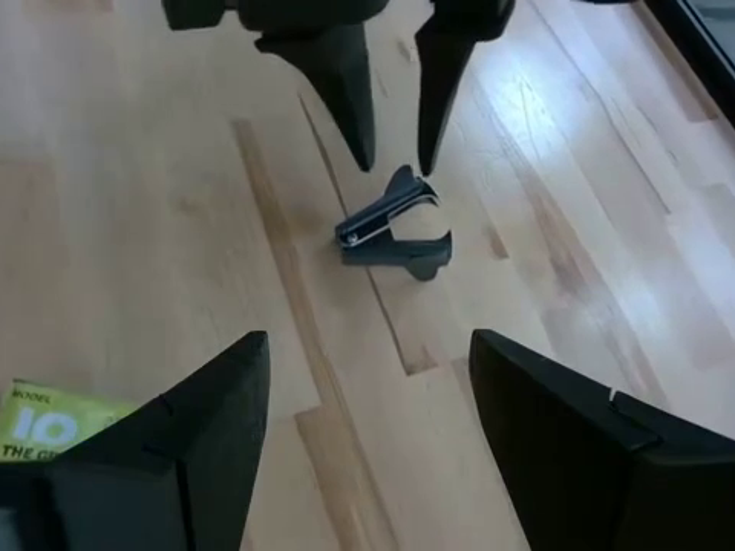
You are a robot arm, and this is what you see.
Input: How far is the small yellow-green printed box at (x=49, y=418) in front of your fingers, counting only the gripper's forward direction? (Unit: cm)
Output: 4.9 centimeters.
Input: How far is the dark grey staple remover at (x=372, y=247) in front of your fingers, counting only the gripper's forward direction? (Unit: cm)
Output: 13.4 centimeters.
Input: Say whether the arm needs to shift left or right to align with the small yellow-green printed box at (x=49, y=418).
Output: Left.
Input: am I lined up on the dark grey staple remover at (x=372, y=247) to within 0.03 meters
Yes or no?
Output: Yes.
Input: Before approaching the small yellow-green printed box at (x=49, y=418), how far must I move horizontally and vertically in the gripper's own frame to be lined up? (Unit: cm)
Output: 11.1 centimeters to the left, 5.3 centimeters down.
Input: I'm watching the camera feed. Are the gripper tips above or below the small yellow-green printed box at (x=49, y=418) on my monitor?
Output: Above.
